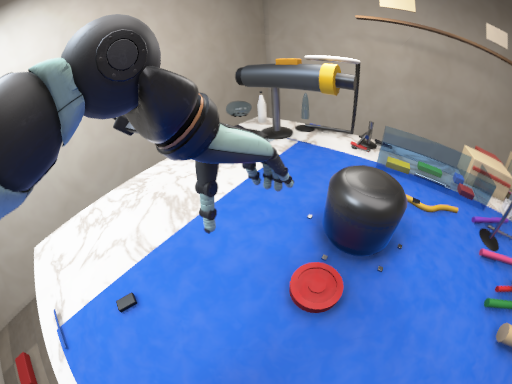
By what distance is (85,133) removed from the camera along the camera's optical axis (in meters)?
1.12

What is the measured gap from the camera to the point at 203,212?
0.801ft

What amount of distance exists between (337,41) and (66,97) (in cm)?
270.8

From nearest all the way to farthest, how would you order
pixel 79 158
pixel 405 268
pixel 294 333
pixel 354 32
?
pixel 294 333 → pixel 405 268 → pixel 79 158 → pixel 354 32

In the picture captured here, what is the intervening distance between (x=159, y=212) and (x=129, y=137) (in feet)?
4.26

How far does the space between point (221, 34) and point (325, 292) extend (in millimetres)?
2496

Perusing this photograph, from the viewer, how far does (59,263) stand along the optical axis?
0.40 metres

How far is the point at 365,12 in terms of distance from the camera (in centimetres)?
137.6

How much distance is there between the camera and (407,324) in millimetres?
251

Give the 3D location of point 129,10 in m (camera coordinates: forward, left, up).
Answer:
(0.926, 1.047, 1.502)

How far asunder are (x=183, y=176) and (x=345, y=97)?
2.30 metres

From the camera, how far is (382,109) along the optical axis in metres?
1.95

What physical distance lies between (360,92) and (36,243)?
3686 millimetres

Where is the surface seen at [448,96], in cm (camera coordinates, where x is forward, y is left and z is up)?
(130.4, -213.8, 106.1)

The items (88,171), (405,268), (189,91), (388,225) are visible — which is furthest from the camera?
(88,171)

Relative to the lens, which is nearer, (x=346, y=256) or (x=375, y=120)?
(x=346, y=256)

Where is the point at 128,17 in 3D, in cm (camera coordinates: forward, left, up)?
(7.2, 7.9, 10.8)

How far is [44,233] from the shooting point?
968 mm

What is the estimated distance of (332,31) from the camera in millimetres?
1759

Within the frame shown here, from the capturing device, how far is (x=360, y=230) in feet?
1.16

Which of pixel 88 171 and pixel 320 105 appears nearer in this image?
pixel 88 171

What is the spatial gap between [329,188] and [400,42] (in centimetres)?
237.4

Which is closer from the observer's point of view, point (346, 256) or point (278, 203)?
point (346, 256)
